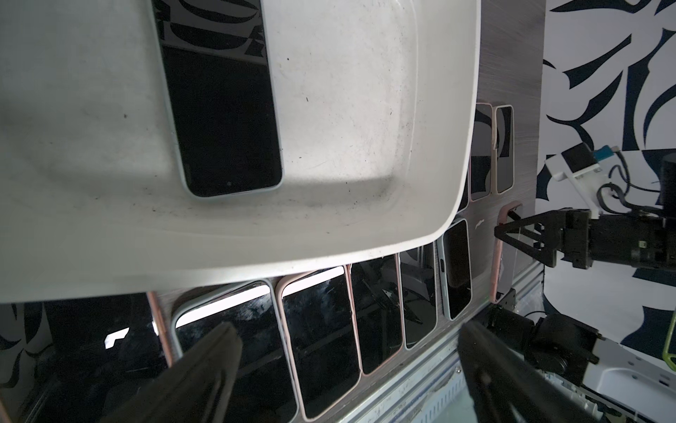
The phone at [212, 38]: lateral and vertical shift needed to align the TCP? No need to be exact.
left 0.09 meters, up 0.11 meters
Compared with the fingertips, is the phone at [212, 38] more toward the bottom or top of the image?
top
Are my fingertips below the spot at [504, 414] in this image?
no
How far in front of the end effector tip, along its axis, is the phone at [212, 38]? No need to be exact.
0.14 meters
